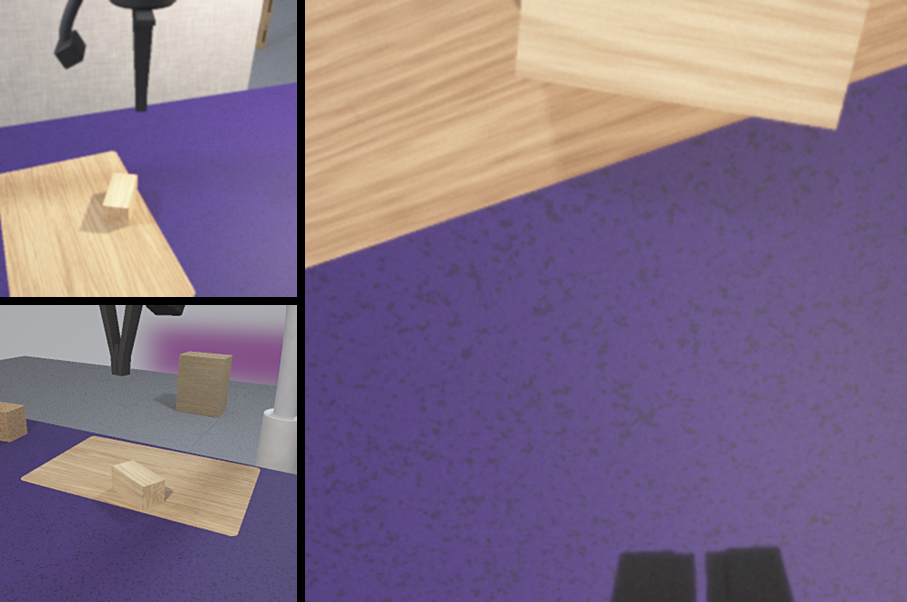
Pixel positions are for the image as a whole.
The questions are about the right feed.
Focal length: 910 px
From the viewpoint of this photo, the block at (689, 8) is one hundred ninety-one millimetres away.
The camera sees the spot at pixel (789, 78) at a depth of one hundred ninety-seven millimetres.
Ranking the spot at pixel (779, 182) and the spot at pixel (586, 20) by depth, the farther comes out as the spot at pixel (779, 182).
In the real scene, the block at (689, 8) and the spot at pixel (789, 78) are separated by twenty-seven millimetres, point to point.
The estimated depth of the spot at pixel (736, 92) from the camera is one hundred ninety-nine millimetres.
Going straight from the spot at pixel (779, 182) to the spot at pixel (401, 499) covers one hundred sixty-four millimetres.
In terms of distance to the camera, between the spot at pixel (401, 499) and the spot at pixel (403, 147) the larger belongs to the spot at pixel (401, 499).
